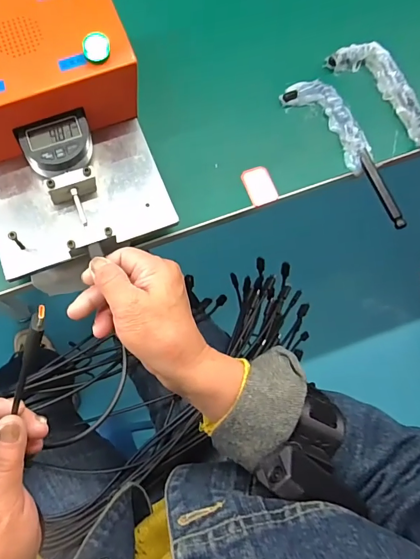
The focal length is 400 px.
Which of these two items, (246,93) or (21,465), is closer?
(21,465)

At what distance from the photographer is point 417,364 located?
1342mm

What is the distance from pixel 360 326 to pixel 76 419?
4.118 ft

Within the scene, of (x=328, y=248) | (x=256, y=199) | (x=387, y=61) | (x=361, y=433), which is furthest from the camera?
(x=328, y=248)

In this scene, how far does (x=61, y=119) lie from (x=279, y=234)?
4.552 ft

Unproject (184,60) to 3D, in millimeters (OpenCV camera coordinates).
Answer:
(-51, -346, 631)

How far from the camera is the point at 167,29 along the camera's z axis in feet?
2.01

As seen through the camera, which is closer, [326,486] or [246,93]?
[326,486]

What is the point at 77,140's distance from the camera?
0.30 metres

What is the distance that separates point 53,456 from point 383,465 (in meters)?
0.37

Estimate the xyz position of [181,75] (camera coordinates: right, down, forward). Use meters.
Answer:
(-0.056, -0.327, 0.640)

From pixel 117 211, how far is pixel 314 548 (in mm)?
253

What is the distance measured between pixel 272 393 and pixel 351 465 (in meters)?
0.07

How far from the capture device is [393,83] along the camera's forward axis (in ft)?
1.36

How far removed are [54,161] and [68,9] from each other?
114mm

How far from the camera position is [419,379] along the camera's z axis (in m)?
1.35

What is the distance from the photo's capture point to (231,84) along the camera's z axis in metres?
0.63

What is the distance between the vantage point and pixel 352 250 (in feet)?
5.02

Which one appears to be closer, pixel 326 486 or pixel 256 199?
pixel 326 486

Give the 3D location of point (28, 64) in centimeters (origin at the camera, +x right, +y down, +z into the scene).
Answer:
(-13.6, -15.8, 27.0)

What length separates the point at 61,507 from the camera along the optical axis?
44.6 centimetres

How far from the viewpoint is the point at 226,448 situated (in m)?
0.30

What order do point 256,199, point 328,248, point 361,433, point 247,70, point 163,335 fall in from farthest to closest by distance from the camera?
point 328,248 > point 247,70 > point 256,199 > point 361,433 > point 163,335
